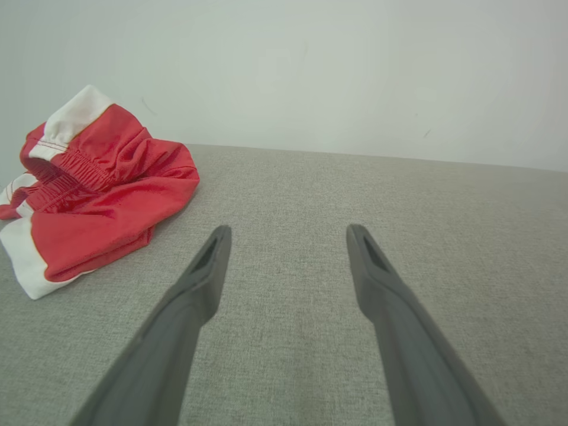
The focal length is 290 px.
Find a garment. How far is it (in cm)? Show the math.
Location: (110, 179)
Endpoints: (8, 254), (151, 137)
Apparent size = sqrt((151 - 8)^2 + (254 - 137)^2) = 185 px
Actual size: about 14.8 cm
Distance from the camera = focal length * actual size / apparent size = 290 * 14.8 / 185 = 23.2 cm
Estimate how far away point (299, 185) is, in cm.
33.5
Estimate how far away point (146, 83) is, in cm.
56.3
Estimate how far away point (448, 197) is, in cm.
32.5
